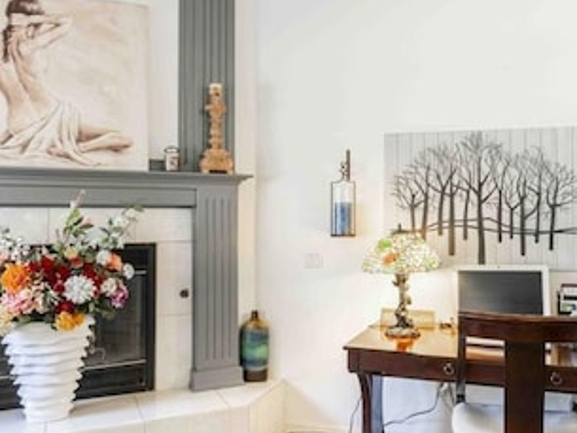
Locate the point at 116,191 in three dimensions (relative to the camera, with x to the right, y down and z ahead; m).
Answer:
(-0.93, -0.12, 2.87)

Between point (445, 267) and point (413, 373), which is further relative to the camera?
point (445, 267)

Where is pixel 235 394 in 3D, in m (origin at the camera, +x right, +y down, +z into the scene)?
(-0.30, 1.01, 2.90)

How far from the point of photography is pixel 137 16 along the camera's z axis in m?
3.02

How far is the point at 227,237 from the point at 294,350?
31.8 inches

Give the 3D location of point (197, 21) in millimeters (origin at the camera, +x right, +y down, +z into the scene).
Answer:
(-531, -1138, 3180)

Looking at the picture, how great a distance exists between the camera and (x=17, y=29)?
9.16ft

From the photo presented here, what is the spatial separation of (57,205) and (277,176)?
125 cm

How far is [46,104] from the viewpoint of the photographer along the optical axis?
2.80m

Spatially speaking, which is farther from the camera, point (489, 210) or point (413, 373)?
point (489, 210)

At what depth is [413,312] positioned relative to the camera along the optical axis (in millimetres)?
2895

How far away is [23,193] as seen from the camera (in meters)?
2.70

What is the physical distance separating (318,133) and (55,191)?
150 cm

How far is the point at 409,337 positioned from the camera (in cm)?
258

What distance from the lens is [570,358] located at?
84.2 inches

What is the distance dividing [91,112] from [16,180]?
1.74ft

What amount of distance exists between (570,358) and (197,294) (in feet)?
6.33

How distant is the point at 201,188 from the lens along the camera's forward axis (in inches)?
119

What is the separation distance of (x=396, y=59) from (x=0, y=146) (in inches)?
85.5

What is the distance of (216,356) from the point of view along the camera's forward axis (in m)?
3.01
